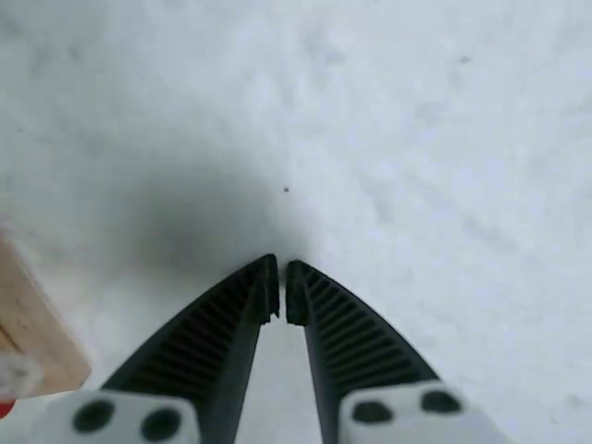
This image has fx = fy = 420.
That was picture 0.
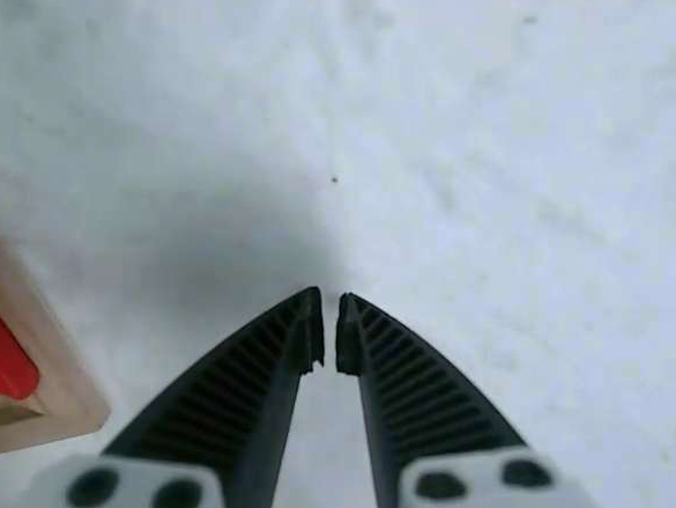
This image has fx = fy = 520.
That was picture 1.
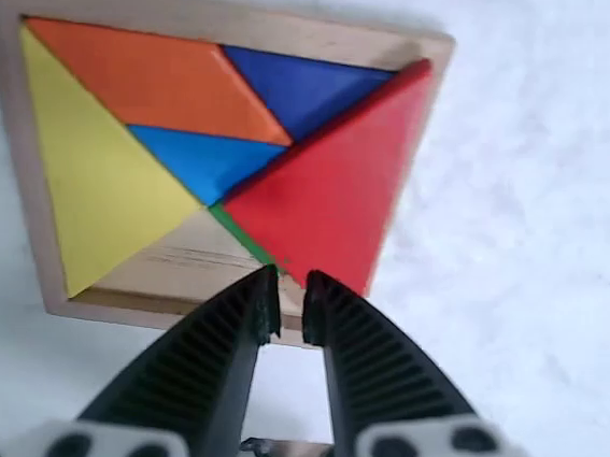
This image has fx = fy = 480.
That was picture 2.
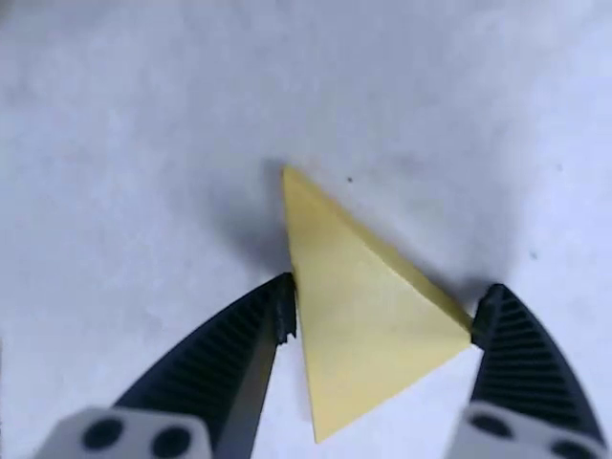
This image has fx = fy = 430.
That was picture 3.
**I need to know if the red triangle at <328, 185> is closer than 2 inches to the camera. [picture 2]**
no

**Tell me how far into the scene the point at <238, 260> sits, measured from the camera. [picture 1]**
Roughly 5.2 inches.

